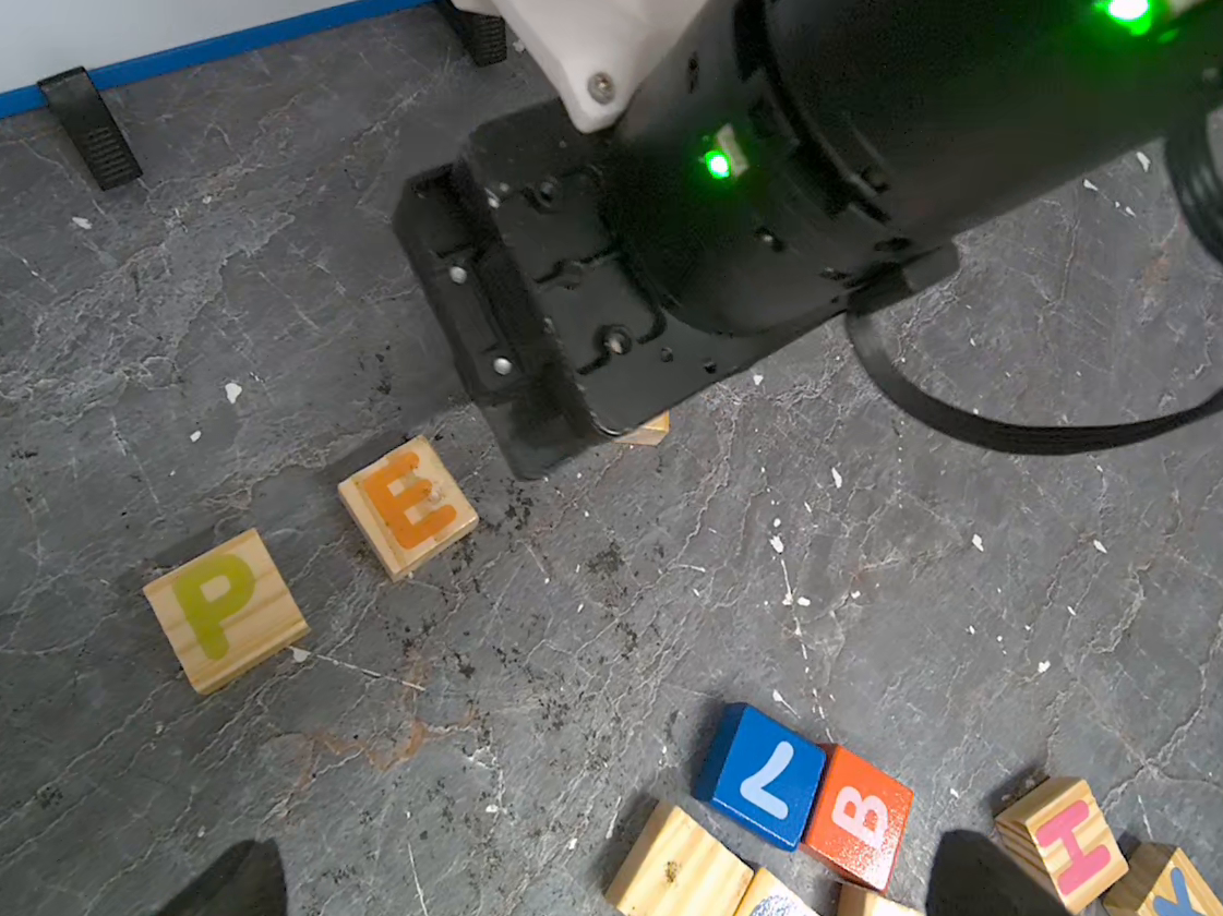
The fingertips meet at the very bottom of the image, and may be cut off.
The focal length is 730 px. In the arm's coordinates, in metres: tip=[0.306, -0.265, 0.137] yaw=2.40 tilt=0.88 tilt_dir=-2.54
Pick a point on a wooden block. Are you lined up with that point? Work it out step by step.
Wooden block: at (229, 615)
Where the gripper would land if lowered vertically: (498, 834)
Offset right in the picture ≈ -0.074 m
Offset up in the picture ≈ 0.051 m
Picture right, in the arm's axes = (cos(yaw), sin(yaw)) = (cos(2.40), sin(2.40)) = (-0.737, 0.675)
Picture up, in the arm's axes = (-sin(yaw), cos(yaw)) = (-0.675, -0.737)
Move = offset right × picture right + offset up × picture up = -0.074 × (-0.737, 0.675) + 0.051 × (-0.675, -0.737) = (0.020, -0.088) m
Goal = tip + move = (0.306, -0.265) + (0.020, -0.088) = (0.326, -0.353) m
Length of the move = √(0.020² + (-0.088)²) = 0.090 m
Lined up (within 0.02 m)? 0.090 ≥ 0.02, so no
